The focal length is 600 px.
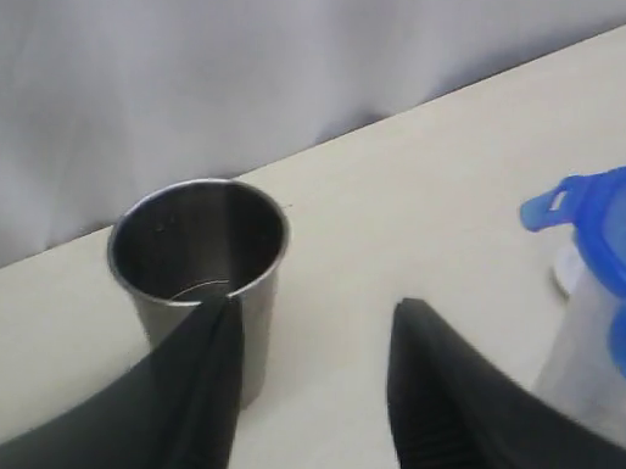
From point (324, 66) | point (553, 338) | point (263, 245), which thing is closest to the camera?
point (263, 245)

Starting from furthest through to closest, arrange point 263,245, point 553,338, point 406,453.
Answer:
point 553,338 → point 263,245 → point 406,453

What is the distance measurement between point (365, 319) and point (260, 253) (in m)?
0.112

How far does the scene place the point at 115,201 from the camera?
1.551 ft

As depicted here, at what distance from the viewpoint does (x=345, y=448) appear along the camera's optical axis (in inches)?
13.94

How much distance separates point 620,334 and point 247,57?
341 mm

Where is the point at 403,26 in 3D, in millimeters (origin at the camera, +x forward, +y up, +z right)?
(532, 187, 82)

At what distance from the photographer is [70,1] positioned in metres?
0.363

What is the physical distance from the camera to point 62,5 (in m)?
0.361

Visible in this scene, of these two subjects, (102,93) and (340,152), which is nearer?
(102,93)

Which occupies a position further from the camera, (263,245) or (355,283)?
(355,283)

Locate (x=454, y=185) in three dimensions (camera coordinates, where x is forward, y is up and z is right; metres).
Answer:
(0.528, 0.043, 0.126)

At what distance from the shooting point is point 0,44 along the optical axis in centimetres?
35.5

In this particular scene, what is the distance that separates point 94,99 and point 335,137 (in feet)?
0.781

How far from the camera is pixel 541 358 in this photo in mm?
397

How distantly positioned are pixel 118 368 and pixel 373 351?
0.166 metres

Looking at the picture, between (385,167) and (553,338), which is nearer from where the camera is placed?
(553,338)

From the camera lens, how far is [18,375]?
39.4 centimetres

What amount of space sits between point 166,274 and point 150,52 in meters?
0.163

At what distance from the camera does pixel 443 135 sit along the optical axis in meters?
0.583

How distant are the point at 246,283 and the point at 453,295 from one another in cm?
15.6

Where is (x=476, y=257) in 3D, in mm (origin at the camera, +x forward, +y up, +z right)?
(464, -18, 127)

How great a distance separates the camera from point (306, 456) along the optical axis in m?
0.351
